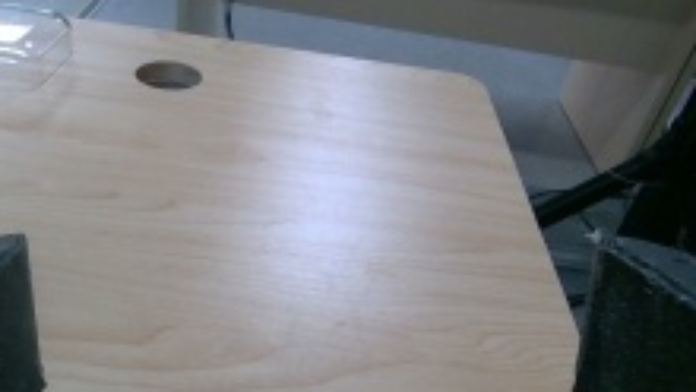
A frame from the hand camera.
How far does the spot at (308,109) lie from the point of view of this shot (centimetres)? 49.5 cm
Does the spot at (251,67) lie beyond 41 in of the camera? Nope
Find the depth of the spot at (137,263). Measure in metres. 0.326 m
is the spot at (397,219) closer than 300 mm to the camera Nope
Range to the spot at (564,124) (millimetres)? 2010 mm
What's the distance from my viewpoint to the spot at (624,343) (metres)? 0.095 m
